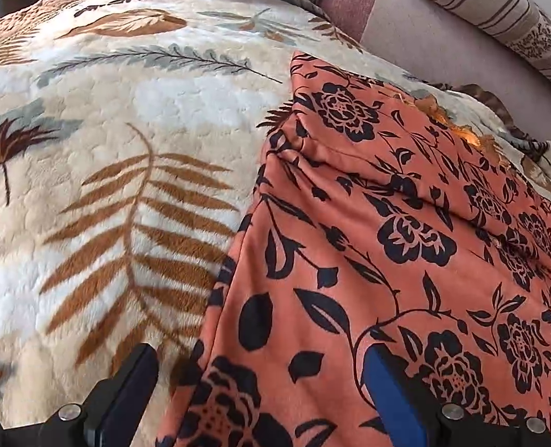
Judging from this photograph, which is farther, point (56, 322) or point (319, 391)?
point (319, 391)

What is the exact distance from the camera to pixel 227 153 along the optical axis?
8.51 inches

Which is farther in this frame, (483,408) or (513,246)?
(513,246)

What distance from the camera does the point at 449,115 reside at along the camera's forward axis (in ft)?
1.451

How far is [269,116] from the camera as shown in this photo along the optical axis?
26.3cm

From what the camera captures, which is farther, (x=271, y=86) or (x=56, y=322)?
(x=271, y=86)

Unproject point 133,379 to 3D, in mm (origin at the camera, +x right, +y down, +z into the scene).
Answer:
(-42, 46, 80)

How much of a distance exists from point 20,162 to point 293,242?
0.179 meters

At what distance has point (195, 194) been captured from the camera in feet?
0.590

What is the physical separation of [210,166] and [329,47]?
361mm

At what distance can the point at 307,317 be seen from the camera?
15.1 centimetres

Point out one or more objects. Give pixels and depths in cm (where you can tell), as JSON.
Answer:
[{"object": "striped bolster pillow", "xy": [520, 25]}, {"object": "cream leaf-pattern blanket", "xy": [51, 228], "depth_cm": 13.3}]

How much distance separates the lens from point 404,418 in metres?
0.071

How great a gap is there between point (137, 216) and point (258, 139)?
0.120m

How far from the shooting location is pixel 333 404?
0.411 feet

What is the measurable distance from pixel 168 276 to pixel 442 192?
0.745 feet

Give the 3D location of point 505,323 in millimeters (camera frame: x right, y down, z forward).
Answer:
(186, 73, 197)

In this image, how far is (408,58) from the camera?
1.717 feet
